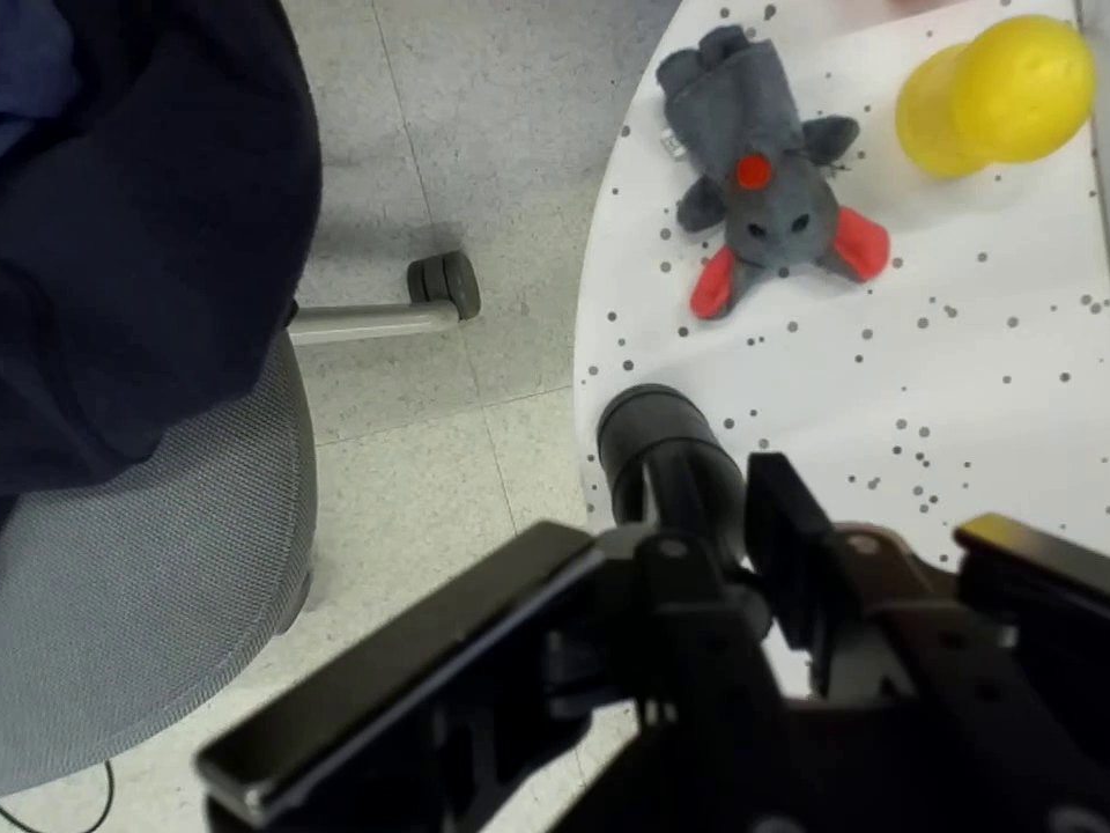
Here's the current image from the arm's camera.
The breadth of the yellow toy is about 3.0 centimeters.
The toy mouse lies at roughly 20.9 centimeters from the camera.
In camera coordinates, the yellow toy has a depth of 18.7 centimeters.
